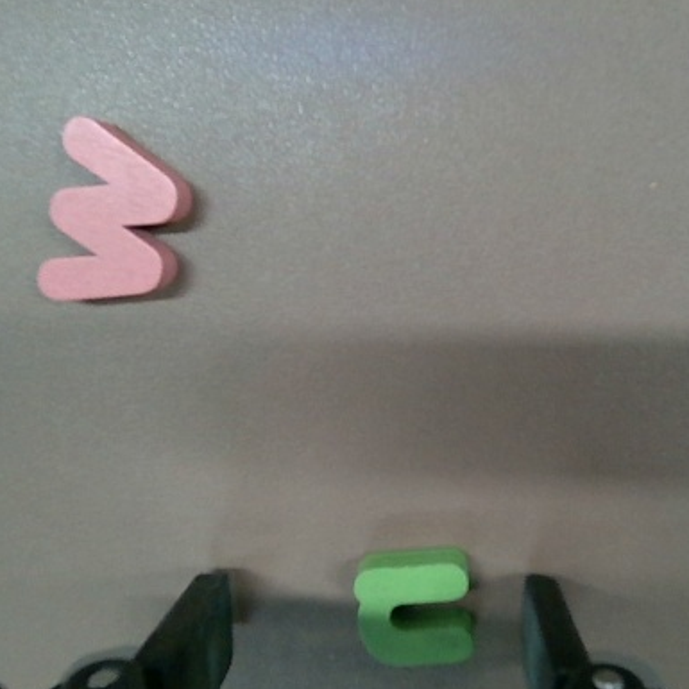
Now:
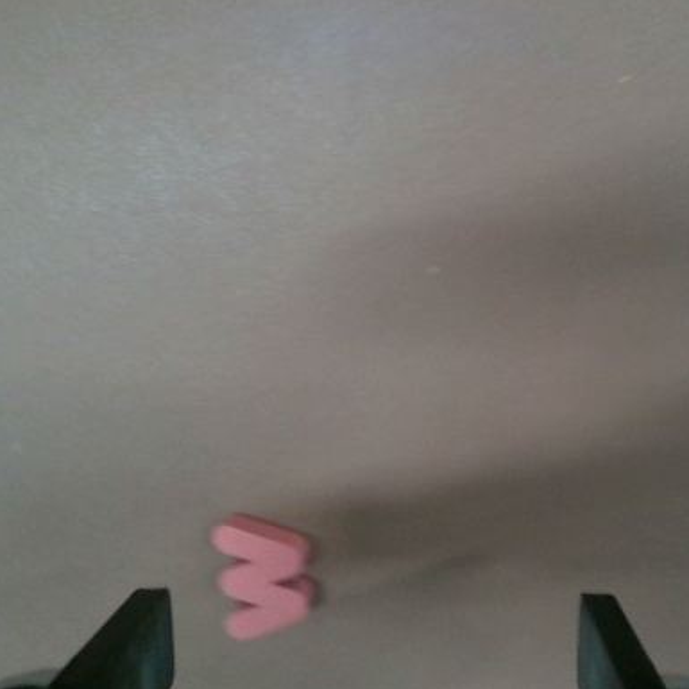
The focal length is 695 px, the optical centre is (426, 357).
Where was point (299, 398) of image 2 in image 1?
out of view
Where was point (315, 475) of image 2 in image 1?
[237, 105]
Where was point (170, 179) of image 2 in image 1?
out of view
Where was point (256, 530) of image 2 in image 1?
[129, 148]
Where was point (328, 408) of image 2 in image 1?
[286, 14]
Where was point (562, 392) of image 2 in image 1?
[600, 93]
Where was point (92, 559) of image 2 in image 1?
out of view
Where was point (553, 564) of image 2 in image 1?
[510, 335]
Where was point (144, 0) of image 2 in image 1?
out of view
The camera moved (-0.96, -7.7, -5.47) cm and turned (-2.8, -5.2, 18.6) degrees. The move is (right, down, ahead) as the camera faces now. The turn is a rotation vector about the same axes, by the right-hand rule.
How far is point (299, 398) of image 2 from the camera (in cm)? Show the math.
Same point in image 1: out of view, so can't triangulate
Estimated depth: about 18.8 cm
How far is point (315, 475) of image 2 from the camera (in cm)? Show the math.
Same point in image 1: (237, 105)
Lens distortion: small
With the camera's turn undone = (237, 105) rotated by (2.8, 5.2, -18.6) degrees = (225, 137)
Parallax in y = 137 - 475 = -338 px
Pixels from centre = 137 - 357 = -220 px
Depth = (focal length * move down - pixels from centre * move ahead) / parallax = (695 * (-7.7) - (-220) * (-5.47)) / (-338) = (-5351.5 - 1203.4) / (-338) = -6554.9 / (-338) = 19.4 cm
